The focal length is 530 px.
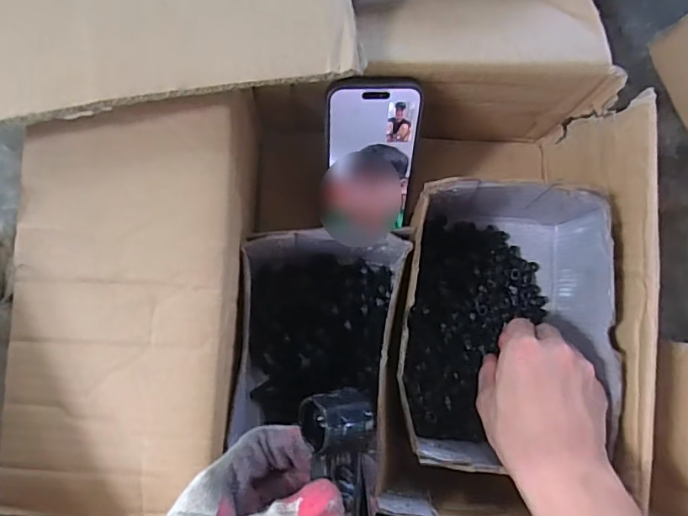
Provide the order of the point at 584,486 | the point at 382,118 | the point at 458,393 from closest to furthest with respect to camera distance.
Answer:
the point at 584,486 < the point at 382,118 < the point at 458,393

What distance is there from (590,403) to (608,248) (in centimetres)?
11.1

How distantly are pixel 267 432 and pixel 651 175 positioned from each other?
31.8 cm

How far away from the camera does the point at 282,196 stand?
1.603 feet

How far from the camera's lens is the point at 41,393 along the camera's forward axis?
0.332 meters

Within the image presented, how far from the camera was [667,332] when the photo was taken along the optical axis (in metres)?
0.515

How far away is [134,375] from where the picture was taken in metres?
0.332

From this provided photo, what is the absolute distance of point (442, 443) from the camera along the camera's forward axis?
418 mm

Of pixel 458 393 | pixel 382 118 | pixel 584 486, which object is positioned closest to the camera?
pixel 584 486

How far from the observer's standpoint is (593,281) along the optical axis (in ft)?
1.333

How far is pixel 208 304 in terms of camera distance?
33.9cm

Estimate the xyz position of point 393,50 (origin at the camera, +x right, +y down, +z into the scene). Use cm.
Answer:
(3.5, -14.5, 37.3)

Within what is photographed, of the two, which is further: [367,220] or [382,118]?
[367,220]

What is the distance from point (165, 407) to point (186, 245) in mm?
104

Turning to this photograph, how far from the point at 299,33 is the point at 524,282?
0.936ft

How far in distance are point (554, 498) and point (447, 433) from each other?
11.6 centimetres

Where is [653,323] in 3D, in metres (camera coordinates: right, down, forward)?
(0.215, 0.046, 0.369)

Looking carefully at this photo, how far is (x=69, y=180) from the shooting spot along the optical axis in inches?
13.49

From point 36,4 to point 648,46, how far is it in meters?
0.533

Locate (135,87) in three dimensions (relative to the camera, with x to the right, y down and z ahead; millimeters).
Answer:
(-126, -103, 319)

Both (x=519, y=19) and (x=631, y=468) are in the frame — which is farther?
(x=519, y=19)

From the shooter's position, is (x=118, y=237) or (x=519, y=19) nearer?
(x=118, y=237)

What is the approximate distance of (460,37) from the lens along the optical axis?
390mm
